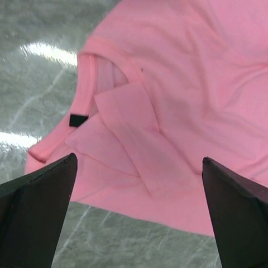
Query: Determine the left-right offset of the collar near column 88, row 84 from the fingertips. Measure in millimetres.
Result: left by 68
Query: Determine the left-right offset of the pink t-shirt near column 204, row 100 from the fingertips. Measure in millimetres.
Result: right by 84
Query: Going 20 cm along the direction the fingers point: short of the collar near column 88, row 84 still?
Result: no
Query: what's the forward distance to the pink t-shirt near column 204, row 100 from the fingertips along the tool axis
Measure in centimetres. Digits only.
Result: 15.2
